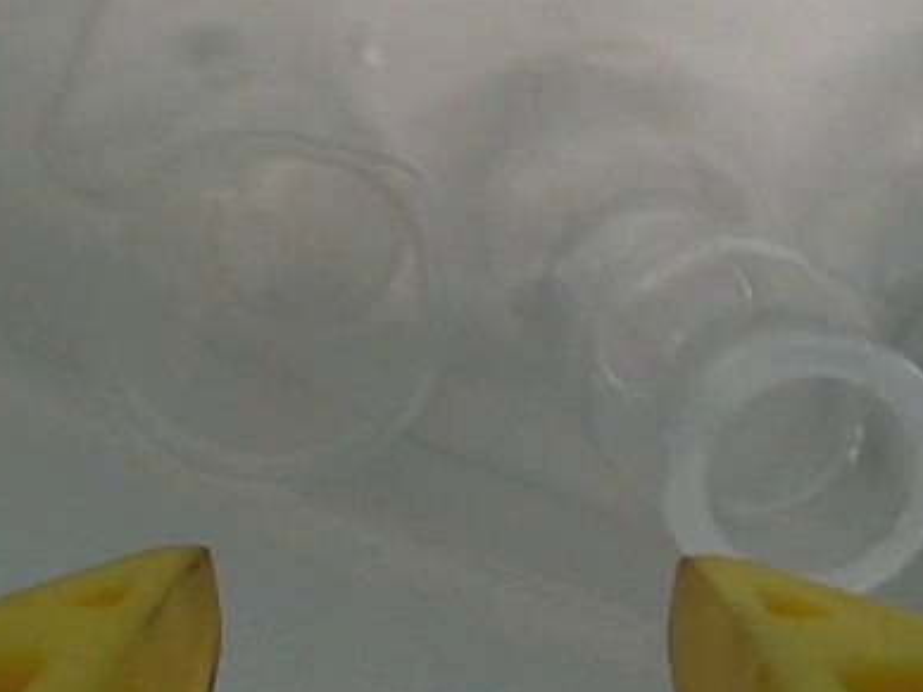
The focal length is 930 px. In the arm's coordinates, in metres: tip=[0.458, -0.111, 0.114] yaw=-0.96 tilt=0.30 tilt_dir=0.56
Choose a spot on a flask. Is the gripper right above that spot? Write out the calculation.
Flask: at (786, 438)
Where the gripper would land: (436, 354)
Offset right in the image ≈ 0.072 m
Offset up in the image ≈ -0.017 m
Image right, in the arm's axes = (cos(yaw), sin(yaw)) = (cos(-0.96), sin(-0.96)) = (0.574, -0.819)
Image up, in the arm's axes = (-sin(yaw), cos(yaw)) = (0.819, 0.574)
Move = offset right * image right + offset up * image up = 0.072 * (0.574, -0.819) + (-0.017) * (0.819, 0.574) = (0.027, -0.069) m
New position = tip + move = (0.458, -0.111) + (0.027, -0.069) = (0.485, -0.180) m
Distance to move = sqrt(0.027^2 + (-0.069)^2) = 0.074 m
Lined up (within 0.02 m)? 0.074 >= 0.02, so no
